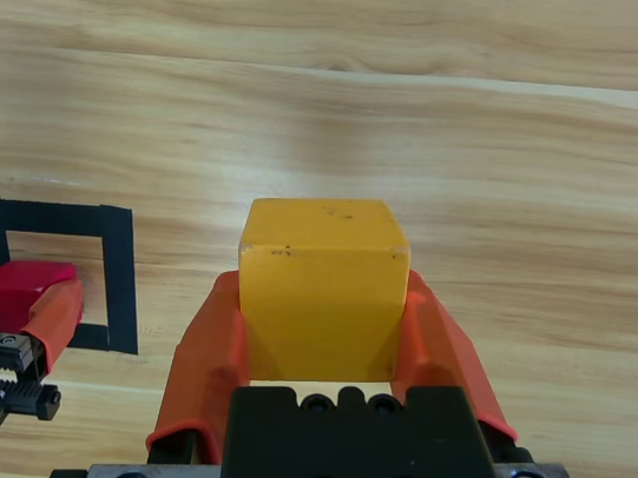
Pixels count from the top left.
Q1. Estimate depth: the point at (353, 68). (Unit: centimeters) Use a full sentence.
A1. The point at (353, 68) lies at roughly 25.4 centimeters from the camera.

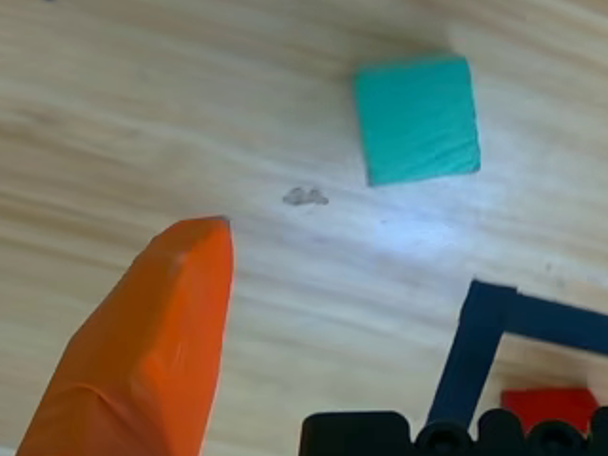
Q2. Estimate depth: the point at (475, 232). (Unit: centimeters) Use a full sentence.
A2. The point at (475, 232) lies at roughly 30.5 centimeters from the camera.

